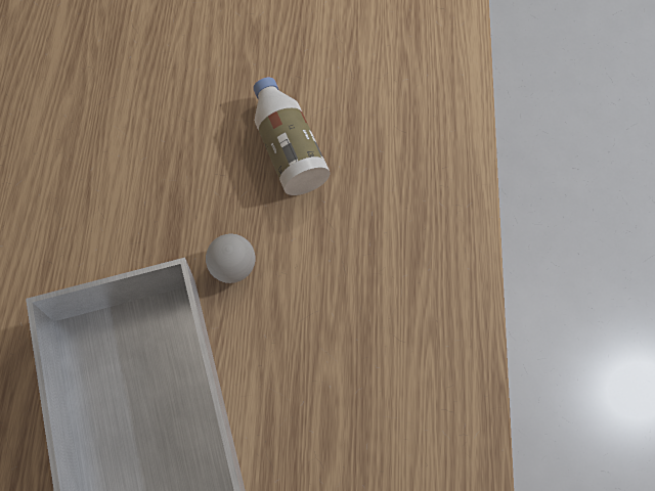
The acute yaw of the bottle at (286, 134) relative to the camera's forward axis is 25 degrees.
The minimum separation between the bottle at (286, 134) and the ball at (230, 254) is 7.9 centimeters.
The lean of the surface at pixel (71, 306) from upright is 0 degrees.
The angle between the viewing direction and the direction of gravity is 23 degrees.
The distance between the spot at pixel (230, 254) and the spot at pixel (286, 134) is 16.4 centimeters.
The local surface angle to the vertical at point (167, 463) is 90 degrees.
